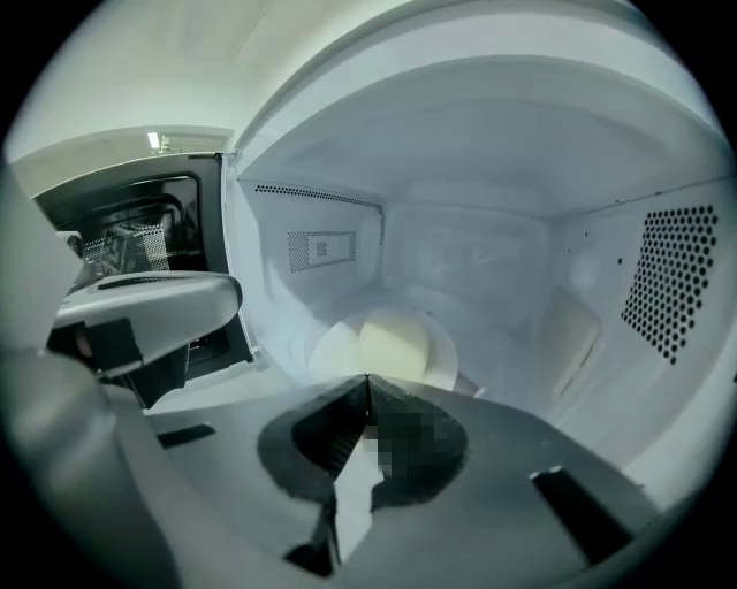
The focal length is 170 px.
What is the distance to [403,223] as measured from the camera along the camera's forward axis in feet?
1.03

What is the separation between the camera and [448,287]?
293mm

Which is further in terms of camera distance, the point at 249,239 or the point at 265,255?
the point at 265,255

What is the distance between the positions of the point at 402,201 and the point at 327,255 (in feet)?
0.53

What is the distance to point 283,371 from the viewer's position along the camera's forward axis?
0.15 meters

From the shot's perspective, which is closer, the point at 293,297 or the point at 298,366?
the point at 298,366

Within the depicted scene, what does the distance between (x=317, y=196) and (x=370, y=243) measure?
14.9cm

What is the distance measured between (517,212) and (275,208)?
305 millimetres

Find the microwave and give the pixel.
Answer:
(495, 162)

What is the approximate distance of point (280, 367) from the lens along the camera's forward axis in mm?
152

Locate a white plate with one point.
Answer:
[328,351]

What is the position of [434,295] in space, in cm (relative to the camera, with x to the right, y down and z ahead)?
(12.3, 0.7, 31.2)

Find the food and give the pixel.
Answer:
(397, 344)

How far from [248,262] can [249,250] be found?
0.044ft

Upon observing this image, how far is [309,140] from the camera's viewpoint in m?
0.07

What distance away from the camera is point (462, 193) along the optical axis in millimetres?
202

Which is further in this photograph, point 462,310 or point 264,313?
point 462,310

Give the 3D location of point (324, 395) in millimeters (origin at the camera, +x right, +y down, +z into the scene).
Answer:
(-23, 53, 80)

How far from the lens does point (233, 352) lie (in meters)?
0.17

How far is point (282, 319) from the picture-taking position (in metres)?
0.20
